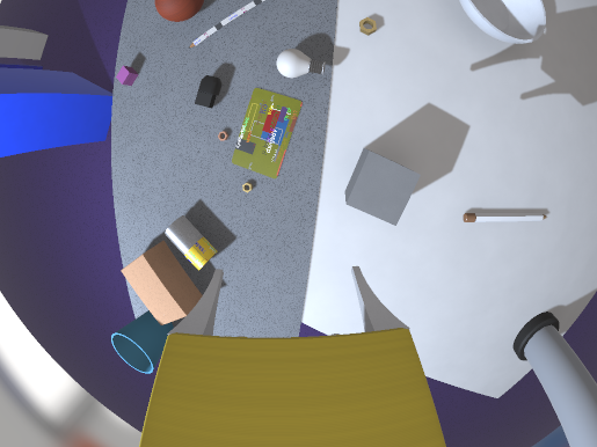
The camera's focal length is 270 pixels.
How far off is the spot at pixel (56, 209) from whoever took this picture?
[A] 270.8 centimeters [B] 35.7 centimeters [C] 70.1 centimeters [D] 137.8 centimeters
[D]
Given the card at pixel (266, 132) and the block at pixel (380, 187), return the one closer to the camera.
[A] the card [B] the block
[B]
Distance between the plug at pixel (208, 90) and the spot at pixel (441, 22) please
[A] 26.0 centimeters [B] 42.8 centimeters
[A]
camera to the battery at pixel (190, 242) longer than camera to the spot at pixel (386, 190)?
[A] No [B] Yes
[B]
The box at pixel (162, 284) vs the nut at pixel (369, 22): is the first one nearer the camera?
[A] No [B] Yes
[A]
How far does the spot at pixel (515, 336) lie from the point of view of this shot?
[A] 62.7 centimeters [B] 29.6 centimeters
[B]
